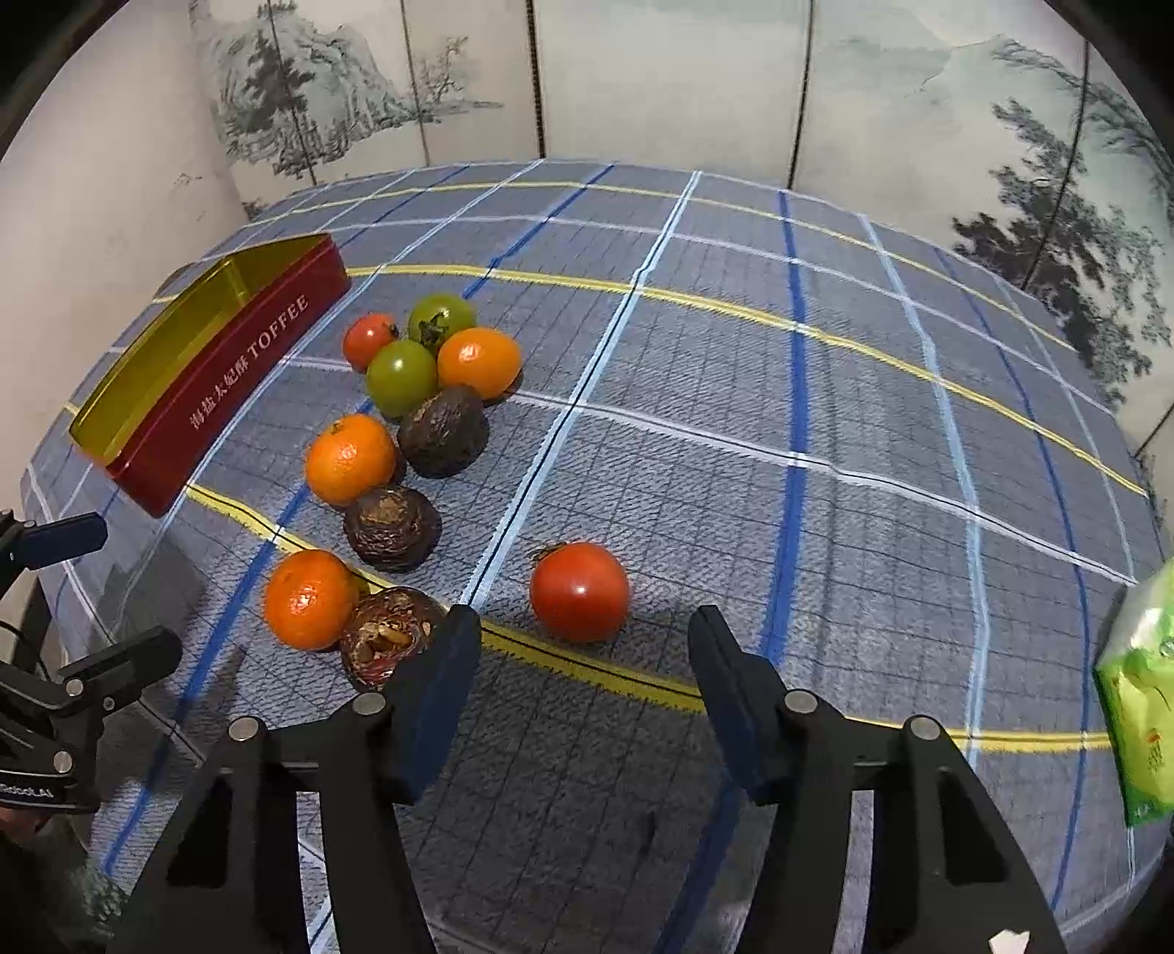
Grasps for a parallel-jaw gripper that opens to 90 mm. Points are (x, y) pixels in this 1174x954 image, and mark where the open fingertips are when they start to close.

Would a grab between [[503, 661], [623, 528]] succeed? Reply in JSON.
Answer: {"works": true}

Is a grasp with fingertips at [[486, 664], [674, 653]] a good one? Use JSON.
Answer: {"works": false, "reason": "slips"}

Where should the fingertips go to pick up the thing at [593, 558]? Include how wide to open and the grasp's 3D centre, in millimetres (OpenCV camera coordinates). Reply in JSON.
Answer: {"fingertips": [[500, 614], [657, 593]], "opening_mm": 53, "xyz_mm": [-1, 35, 146]}

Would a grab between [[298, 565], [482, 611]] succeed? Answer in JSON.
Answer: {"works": false, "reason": "slips"}

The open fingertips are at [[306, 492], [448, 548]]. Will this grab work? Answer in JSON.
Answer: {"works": true}

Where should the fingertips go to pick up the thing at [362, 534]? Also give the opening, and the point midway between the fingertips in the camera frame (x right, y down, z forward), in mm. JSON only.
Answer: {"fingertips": [[326, 531], [491, 407]], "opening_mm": 90, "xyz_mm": [-73, -14, 179]}

